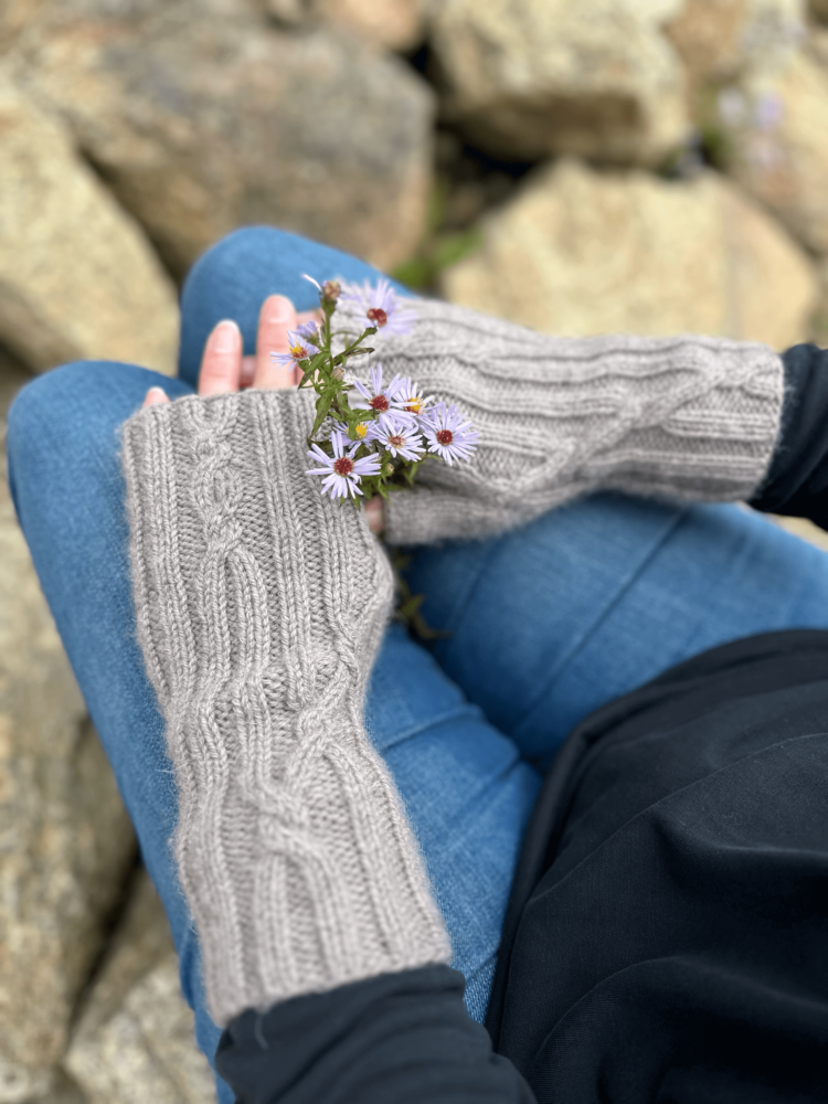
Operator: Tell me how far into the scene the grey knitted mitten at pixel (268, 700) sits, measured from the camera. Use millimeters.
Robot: 387
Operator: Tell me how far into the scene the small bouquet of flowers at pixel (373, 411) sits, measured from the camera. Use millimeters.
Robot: 378
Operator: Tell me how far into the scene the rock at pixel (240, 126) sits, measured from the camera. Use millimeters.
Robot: 711
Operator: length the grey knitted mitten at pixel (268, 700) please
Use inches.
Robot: 9
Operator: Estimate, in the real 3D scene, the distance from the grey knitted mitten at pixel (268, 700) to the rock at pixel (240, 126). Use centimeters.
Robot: 48
